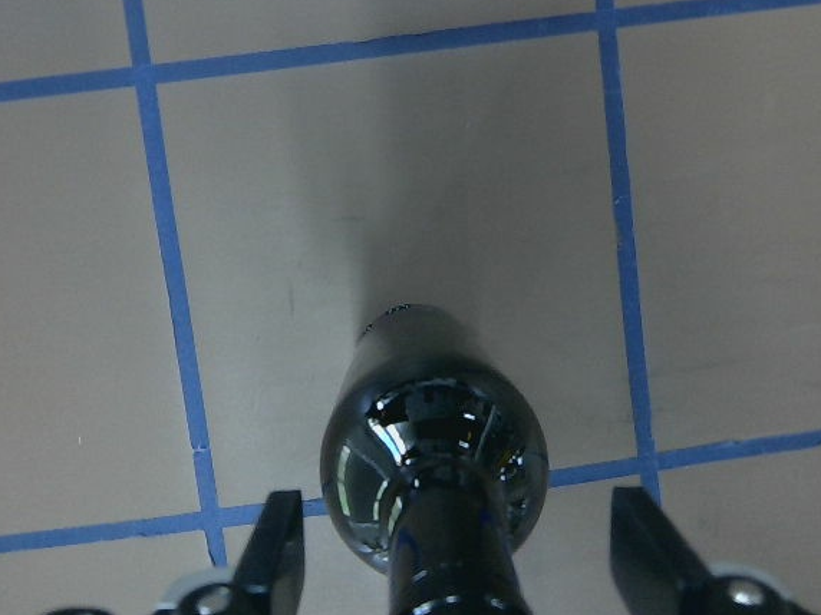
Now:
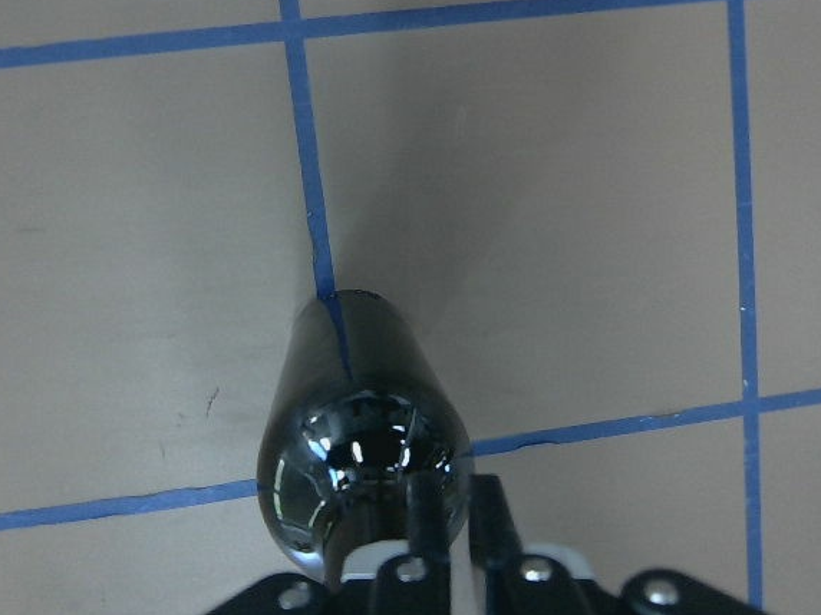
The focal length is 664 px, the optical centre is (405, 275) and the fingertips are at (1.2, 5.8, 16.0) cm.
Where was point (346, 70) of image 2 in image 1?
[657, 58]
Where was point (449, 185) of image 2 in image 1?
[755, 171]
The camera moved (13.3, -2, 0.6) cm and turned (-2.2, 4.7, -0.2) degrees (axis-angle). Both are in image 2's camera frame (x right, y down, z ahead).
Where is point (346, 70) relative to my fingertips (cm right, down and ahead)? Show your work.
In image 1: (657, 58)
Lens distortion: small
Without the rotation = (657, 58) rotated by (2.2, -4.7, 0.2) degrees = (600, 37)
Disparity in x = 600 - 346 = 254 px
Pixels from centre = 600 - 405 = 195 px
Depth = (focal length * move right - pixels from centre * move ahead) / disparity = (664 * 13.3 - 195 * 0.6) / 254 = (8831.2 - 117) / 254 = 8714.2 / 254 = 34.3 cm
Right of the camera = (x - centre x) * depth / focal length = (346 - 405) * 34.3 / 664 = -3.0 cm
Down from the camera = (y - centre y) * depth / focal length = (70 - 275) * 34.3 / 664 = -10.6 cm
Offset = (right, down, depth) - fingertips = (-3.0, -10.6, 34.3) - (1.2, 5.8, 16.0) = (-4.2, -16.4, 18.3) cm
Between the fingers? no
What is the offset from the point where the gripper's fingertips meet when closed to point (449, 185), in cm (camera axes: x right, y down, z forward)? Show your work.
In image 1: (755, 171)
Lens distortion: small
Without the rotation = (755, 171) rotated by (2.2, -4.7, 0.2) degrees = (691, 150)
Disparity in x = 691 - 449 = 242 px
Pixels from centre = 691 - 405 = 286 px
Depth = (focal length * move right - pixels from centre * move ahead) / disparity = (664 * 13.3 - 286 * 0.6) / 242 = (8831.2 - 171.6) / 242 = 8659.6 / 242 = 35.8 cm
Right of the camera = (x - centre x) * depth / focal length = (449 - 405) * 35.8 / 664 = 2.4 cm
Down from the camera = (y - centre y) * depth / focal length = (185 - 275) * 35.8 / 664 = -4.9 cm
Offset = (right, down, depth) - fingertips = (2.4, -4.9, 35.8) - (1.2, 5.8, 16.0) = (1.2, -10.7, 19.8) cm
Between the fingers? no
